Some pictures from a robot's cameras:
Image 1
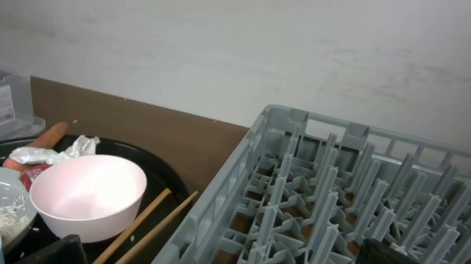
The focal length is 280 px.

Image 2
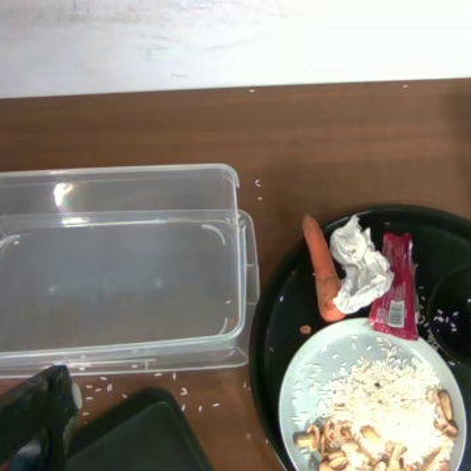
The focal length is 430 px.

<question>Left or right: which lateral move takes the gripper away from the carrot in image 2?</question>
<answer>Left</answer>
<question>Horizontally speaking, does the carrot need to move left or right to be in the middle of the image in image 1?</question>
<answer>Right</answer>
